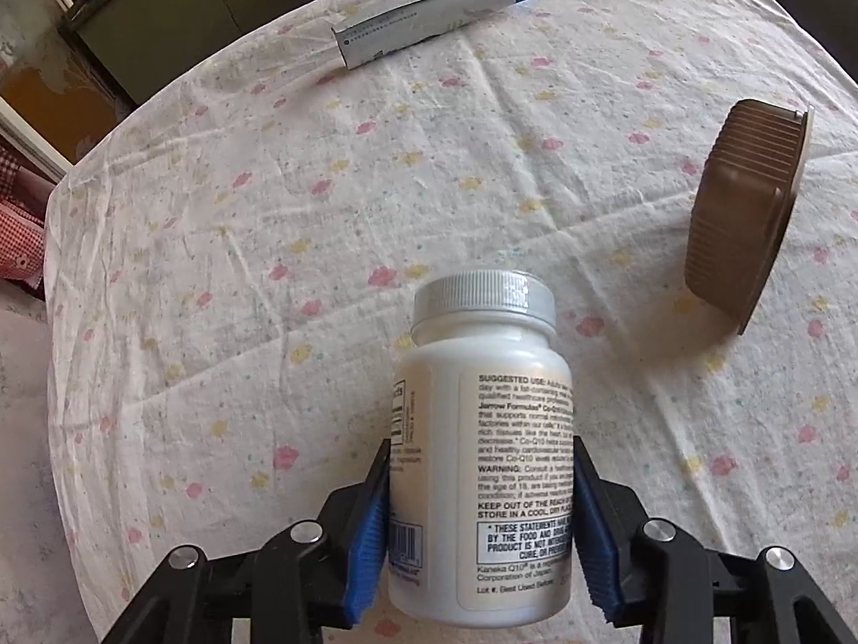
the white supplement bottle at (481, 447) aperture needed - 0.04 m
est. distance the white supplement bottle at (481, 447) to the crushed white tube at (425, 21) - 0.23 m
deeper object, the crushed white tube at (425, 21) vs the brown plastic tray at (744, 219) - the crushed white tube
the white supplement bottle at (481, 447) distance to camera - 0.09 m
